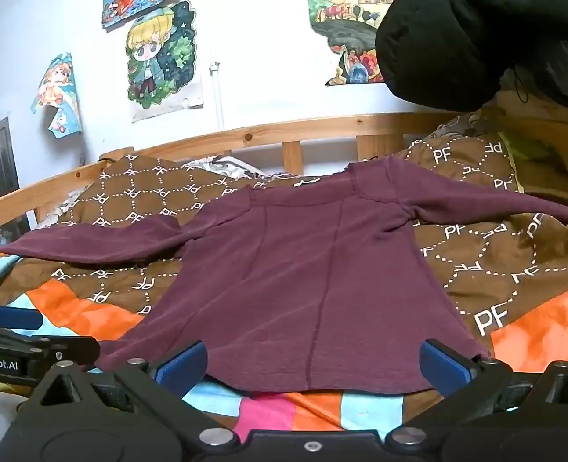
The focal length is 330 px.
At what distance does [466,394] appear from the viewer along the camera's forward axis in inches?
2.46

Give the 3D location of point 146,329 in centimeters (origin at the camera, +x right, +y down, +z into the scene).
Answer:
(-15.8, 10.7, 33.5)

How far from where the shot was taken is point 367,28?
74.6 centimetres

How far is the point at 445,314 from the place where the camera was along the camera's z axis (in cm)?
25.9

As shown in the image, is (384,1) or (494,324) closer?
(494,324)

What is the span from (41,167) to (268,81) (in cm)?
98.8

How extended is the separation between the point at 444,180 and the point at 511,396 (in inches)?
19.11

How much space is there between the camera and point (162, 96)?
0.904m

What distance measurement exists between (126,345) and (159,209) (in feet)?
1.348

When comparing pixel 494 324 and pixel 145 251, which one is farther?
pixel 145 251

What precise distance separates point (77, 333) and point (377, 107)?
0.837 m

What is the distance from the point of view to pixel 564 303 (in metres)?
0.177

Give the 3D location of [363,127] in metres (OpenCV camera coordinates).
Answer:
(0.195, -0.264, 0.780)

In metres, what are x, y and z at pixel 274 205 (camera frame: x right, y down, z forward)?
(-0.018, -0.048, 0.624)

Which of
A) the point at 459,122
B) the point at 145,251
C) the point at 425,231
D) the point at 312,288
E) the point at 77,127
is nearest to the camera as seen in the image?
the point at 312,288

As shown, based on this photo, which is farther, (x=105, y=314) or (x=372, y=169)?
(x=372, y=169)

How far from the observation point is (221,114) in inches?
35.39

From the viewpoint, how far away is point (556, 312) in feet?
0.589

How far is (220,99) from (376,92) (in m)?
0.434

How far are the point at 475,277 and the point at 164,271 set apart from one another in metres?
0.435

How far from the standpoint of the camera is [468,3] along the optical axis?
1.258 feet

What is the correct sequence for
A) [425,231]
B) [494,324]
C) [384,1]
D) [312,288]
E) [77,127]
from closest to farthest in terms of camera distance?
[494,324], [312,288], [425,231], [384,1], [77,127]

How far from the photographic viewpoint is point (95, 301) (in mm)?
416
